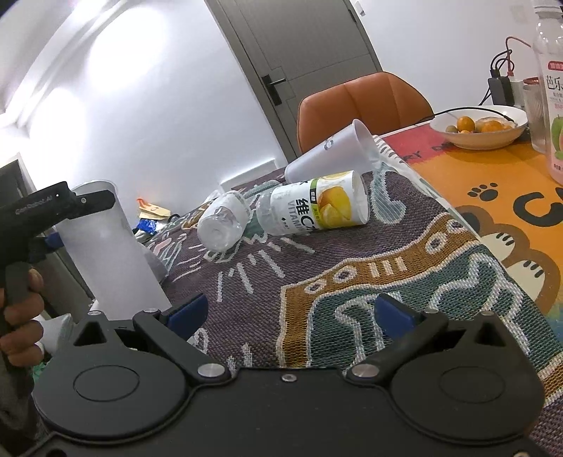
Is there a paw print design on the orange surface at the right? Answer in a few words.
Yes, there is.

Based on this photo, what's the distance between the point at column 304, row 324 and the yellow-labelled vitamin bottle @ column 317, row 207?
approx 0.126 m

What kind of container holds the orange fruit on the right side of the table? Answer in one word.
bowl

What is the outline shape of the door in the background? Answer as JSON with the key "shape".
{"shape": "rectangle"}

